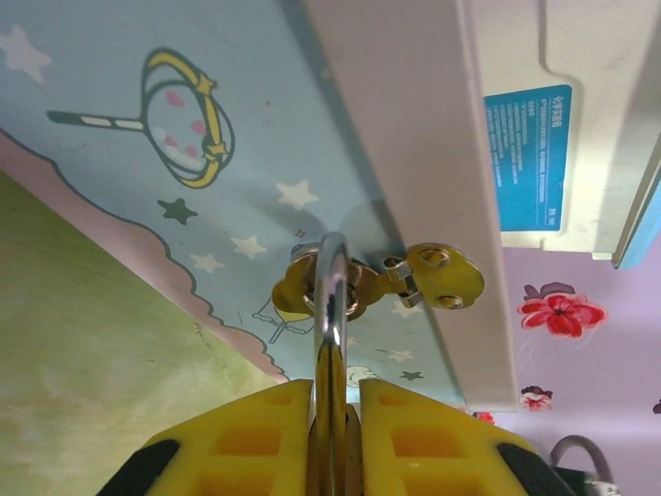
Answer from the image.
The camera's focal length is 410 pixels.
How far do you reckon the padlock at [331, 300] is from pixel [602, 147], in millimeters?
258
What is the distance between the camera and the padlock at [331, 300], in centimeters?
6.9
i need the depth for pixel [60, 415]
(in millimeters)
88
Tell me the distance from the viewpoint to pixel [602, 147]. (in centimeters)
25.0
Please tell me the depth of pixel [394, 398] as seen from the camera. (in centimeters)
7.9
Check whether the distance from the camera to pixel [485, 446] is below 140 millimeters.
Yep
